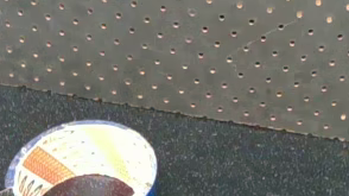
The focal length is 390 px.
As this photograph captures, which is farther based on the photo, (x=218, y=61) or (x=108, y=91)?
(x=108, y=91)

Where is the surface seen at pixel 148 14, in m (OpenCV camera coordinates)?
(-0.022, -0.073, 0.337)

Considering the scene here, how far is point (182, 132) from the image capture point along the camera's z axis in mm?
361

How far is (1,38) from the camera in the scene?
0.373 meters

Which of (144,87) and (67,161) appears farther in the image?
(144,87)

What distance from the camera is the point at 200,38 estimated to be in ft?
1.116

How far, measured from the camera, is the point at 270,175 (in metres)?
0.325

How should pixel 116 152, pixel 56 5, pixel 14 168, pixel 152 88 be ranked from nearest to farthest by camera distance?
pixel 14 168 → pixel 116 152 → pixel 56 5 → pixel 152 88

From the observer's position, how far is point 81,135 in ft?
0.931

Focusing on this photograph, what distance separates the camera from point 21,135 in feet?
1.116

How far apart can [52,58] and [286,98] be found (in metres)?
0.223

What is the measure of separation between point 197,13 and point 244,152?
0.129m

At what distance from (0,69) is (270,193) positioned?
27.9 cm

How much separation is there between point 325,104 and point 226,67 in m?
0.098

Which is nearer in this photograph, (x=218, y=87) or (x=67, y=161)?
(x=67, y=161)

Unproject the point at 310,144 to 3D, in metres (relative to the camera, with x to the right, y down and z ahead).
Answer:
(0.128, 0.043, 0.361)

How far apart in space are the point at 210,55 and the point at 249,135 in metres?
0.085

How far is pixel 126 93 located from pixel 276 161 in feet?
0.504

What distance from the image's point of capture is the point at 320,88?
1.129ft

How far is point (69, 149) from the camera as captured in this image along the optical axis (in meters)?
0.287

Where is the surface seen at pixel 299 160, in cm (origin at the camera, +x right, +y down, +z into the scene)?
(11.1, 5.5, 34.2)

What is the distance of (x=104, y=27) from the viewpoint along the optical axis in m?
0.351

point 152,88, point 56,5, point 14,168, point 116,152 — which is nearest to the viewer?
point 14,168
